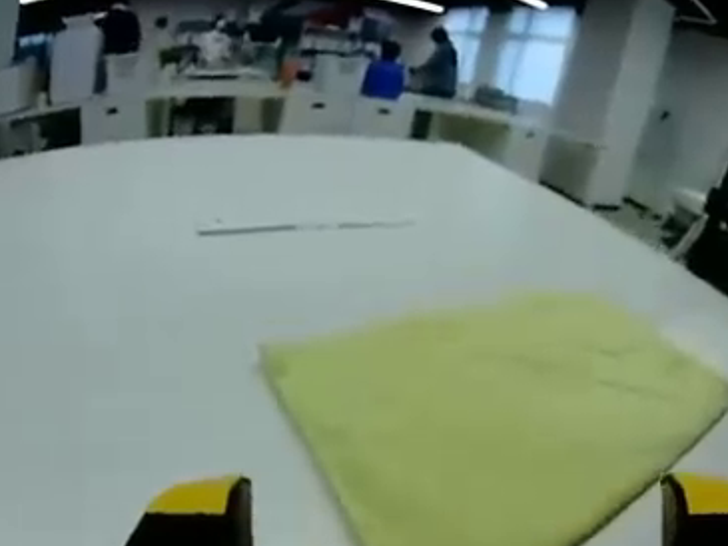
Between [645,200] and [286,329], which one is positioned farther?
[645,200]

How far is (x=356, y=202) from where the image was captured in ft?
2.016

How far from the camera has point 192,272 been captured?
401mm

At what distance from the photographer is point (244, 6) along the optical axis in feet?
15.746

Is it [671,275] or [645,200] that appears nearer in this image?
[671,275]

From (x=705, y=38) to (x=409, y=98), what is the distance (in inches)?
142.30

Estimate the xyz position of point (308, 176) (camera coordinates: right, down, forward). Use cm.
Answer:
(-9.9, -16.4, 70.8)

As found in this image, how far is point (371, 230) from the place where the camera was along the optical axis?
540 mm

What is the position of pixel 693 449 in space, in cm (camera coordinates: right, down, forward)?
(24.5, 13.4, 22.9)

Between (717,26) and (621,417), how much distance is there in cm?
508.8

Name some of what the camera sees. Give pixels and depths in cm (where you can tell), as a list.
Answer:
- yellow-green cloth (495, 423): 25.8 cm
- white table (38, 313)

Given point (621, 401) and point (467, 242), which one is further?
point (467, 242)

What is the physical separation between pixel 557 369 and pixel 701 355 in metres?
0.209

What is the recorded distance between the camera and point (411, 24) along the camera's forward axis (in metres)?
5.481

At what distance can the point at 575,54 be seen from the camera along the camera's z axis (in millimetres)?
3586

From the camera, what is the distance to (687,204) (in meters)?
1.734

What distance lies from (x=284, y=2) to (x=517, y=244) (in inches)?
232.43

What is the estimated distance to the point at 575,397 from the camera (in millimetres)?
284
